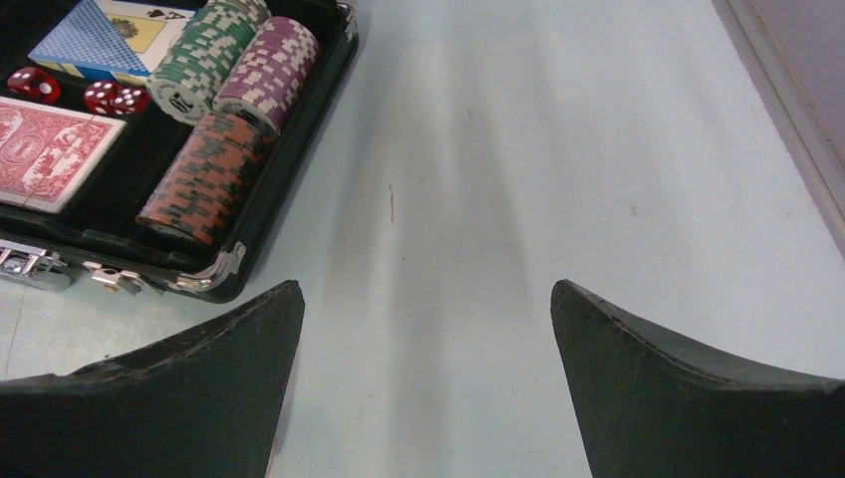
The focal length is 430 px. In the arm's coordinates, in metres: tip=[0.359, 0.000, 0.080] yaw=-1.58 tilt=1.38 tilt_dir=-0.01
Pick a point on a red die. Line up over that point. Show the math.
Red die: at (101, 92)
Going straight down, the gripper lands at: (430, 345)
Error right in the image ~ -0.194 m
Error up in the image ~ 0.144 m
Image right, in the arm's axes = (cos(yaw), sin(yaw)) = (cos(-1.58), sin(-1.58)) = (-0.009, -1.000)
Image up, in the arm's axes = (-sin(yaw), cos(yaw)) = (1.000, -0.009)
Move = error right * image right + error up * image up = -0.194 * (-0.009, -1.000) + 0.144 * (1.000, -0.009) = (0.146, 0.193) m
Goal = tip + move = (0.359, 0.000) + (0.146, 0.193) = (0.505, 0.193) m
Distance to move = sqrt(0.146**2 + 0.193**2) = 0.242 m
Lined up already (within 0.02 m)? 0.242 >= 0.02, so no
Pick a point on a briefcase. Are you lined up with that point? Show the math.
Briefcase: at (156, 226)
Going straight down, the gripper lands at: (430, 345)
Error right in the image ~ -0.123 m
Error up in the image ~ 0.044 m
Image right, in the arm's axes = (cos(yaw), sin(yaw)) = (cos(-1.58), sin(-1.58)) = (-0.009, -1.000)
Image up, in the arm's axes = (-sin(yaw), cos(yaw)) = (1.000, -0.009)
Move = error right * image right + error up * image up = -0.123 * (-0.009, -1.000) + 0.044 * (1.000, -0.009) = (0.045, 0.123) m
Goal = tip + move = (0.359, 0.000) + (0.045, 0.123) = (0.404, 0.123) m
Distance to move = sqrt(0.045**2 + 0.123**2) = 0.131 m
Lined up (within 0.02 m)? 0.131 >= 0.02, so no
